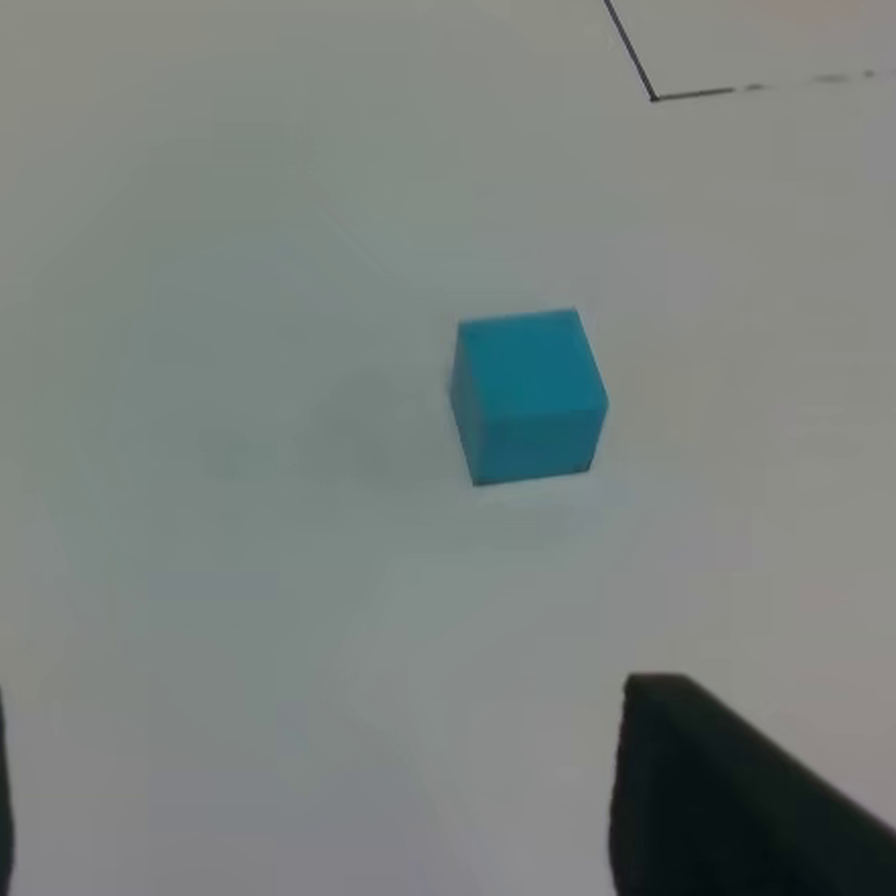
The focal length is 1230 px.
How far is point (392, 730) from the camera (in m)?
0.370
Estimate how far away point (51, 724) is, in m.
0.110
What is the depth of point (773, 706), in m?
0.370
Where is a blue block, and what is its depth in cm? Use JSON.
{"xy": [528, 394], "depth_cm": 39.1}
